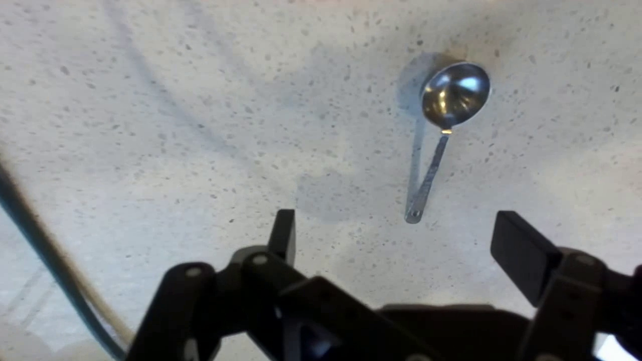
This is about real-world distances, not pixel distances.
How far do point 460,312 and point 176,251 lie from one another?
8.90 inches

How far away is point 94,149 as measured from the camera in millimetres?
223

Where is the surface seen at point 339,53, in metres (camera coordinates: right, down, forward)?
(0.010, -0.074, 0.212)

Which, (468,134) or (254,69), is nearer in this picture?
(254,69)

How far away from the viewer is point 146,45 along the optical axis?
0.198 meters

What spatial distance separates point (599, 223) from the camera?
304 mm

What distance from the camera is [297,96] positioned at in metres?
0.221

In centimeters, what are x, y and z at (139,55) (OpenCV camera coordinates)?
(-10.0, -6.9, 20.0)

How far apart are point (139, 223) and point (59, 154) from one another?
64mm

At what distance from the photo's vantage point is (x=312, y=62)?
0.212 metres

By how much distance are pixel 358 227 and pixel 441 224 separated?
0.065m

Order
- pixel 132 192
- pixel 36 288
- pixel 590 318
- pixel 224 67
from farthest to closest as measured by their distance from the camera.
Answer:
pixel 36 288, pixel 132 192, pixel 224 67, pixel 590 318

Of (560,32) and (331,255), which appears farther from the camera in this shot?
(331,255)

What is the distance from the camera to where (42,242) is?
24.8cm

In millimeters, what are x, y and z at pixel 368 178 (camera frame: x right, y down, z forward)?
(32, -3, 256)

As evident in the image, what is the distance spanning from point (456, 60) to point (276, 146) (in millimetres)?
122

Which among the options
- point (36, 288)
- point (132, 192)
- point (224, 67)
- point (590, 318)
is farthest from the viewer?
point (36, 288)

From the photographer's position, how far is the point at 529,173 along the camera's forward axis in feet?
0.886

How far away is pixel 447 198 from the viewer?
0.897 feet

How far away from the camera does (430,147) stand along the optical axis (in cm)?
24.9

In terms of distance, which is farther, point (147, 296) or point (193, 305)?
point (147, 296)

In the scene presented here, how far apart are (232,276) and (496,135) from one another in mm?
210

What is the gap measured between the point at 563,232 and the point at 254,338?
291mm
